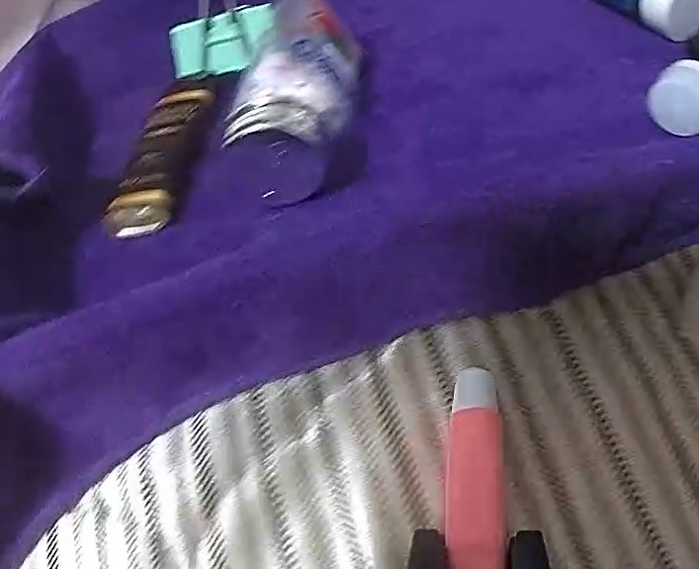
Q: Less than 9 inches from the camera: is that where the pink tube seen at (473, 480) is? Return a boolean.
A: True
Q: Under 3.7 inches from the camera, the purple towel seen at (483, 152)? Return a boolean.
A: False
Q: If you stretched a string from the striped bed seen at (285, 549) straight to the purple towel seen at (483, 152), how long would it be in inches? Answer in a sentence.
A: From the striped bed seen at (285, 549) to the purple towel seen at (483, 152) it is 5.1 inches.
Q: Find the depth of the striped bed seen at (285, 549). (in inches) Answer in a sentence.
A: The estimated depth of the striped bed seen at (285, 549) from the camera is 4.9 inches.
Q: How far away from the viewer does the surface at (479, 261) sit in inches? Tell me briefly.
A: The camera depth at the surface at (479, 261) is 5.4 inches.
